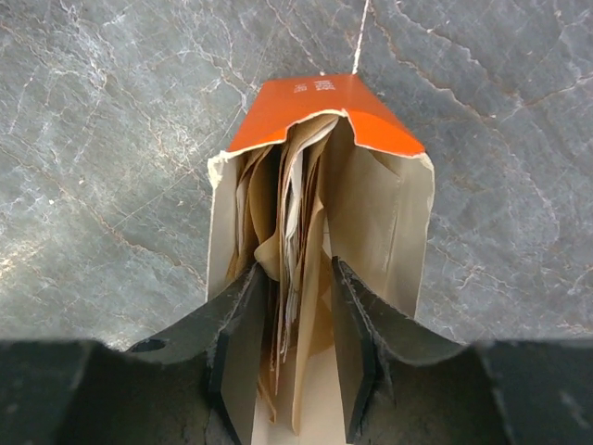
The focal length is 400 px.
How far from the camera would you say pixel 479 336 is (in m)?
0.308

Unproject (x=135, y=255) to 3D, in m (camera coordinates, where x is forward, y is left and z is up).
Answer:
(0.258, 0.103, -0.021)

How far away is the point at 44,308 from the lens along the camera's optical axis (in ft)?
0.889

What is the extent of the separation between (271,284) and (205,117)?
0.119 m

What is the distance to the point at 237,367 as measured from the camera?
90 millimetres

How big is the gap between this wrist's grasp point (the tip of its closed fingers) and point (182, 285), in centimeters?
14.5

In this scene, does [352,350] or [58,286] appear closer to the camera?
[352,350]

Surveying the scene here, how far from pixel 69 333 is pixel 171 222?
0.386ft

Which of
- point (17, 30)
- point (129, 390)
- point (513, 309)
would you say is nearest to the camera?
point (129, 390)

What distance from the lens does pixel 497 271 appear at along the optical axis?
28.1 cm

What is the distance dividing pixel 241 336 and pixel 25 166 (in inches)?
7.99

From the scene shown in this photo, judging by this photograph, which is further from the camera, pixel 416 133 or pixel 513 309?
pixel 513 309

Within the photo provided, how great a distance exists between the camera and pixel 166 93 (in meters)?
0.216

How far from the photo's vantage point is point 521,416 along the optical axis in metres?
0.031

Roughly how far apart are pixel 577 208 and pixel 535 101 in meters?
0.084

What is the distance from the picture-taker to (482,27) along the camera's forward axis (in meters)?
0.210

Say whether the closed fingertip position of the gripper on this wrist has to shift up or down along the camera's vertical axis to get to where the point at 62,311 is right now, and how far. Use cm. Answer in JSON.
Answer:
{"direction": "down", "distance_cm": 4.3}

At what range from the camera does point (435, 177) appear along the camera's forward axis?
0.247 meters

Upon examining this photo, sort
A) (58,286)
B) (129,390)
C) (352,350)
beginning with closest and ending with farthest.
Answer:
(129,390) → (352,350) → (58,286)

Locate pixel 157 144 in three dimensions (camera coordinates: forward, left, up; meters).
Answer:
(0.228, 0.078, 0.044)

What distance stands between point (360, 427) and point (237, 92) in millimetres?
180

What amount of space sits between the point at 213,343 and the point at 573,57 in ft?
0.823

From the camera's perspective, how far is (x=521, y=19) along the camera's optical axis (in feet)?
0.688

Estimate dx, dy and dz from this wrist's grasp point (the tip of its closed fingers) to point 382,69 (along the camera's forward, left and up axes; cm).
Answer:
(6.8, -4.6, 10.0)

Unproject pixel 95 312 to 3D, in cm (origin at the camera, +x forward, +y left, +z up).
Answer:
(27.6, 13.8, -6.2)

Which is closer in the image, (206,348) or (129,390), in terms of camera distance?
(129,390)

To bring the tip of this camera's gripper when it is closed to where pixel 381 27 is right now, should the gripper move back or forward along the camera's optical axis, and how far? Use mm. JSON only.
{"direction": "forward", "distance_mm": 58}
